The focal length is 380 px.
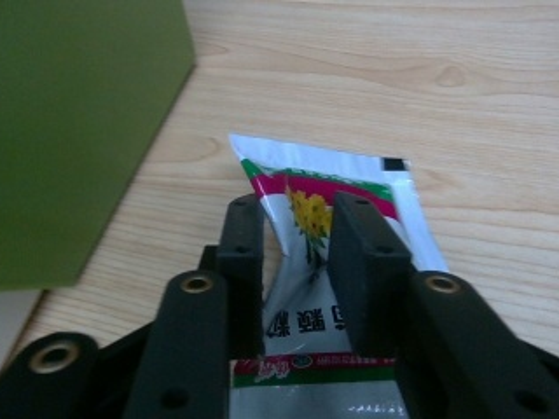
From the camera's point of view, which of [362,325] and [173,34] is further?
[173,34]

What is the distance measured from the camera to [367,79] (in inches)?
6.74

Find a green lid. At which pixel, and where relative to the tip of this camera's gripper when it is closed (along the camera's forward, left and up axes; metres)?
[21,131], offset (-0.022, 0.067, 0.026)

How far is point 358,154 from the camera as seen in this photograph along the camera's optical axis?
0.148m

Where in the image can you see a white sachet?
[327, 198]

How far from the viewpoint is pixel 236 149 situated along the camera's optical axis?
13.7 cm

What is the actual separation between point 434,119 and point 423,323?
4.52 inches

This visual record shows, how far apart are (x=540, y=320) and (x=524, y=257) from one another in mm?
20

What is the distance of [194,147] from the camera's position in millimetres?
153

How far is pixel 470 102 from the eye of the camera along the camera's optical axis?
16.1 centimetres

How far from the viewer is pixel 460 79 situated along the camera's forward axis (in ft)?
0.554

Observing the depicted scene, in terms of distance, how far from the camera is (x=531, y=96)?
0.528ft

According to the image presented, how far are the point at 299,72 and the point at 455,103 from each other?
0.224 ft

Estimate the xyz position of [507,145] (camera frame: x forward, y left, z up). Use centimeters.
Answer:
(14.7, -8.6, 2.4)

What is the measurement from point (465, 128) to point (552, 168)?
0.033m

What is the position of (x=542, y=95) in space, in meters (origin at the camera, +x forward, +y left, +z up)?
(0.161, -0.108, 0.047)

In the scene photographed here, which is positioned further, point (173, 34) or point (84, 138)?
point (173, 34)

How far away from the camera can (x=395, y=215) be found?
0.122m

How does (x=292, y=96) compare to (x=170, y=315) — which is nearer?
(x=170, y=315)
